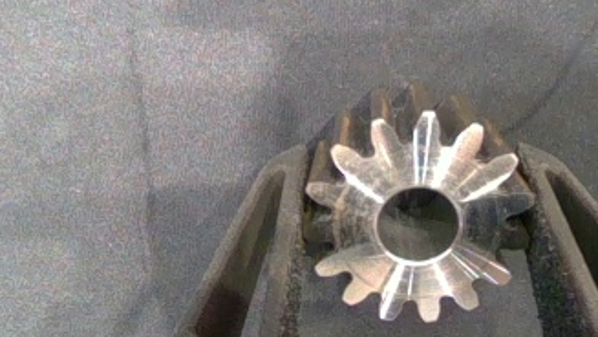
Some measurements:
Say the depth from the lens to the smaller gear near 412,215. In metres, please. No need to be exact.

0.11 m

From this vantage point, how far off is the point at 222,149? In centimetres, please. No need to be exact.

13 cm

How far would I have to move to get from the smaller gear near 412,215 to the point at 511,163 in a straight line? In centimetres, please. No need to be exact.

2 cm

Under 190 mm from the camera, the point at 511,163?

yes

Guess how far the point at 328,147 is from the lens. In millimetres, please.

114 mm

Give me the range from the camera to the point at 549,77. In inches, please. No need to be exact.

5 in

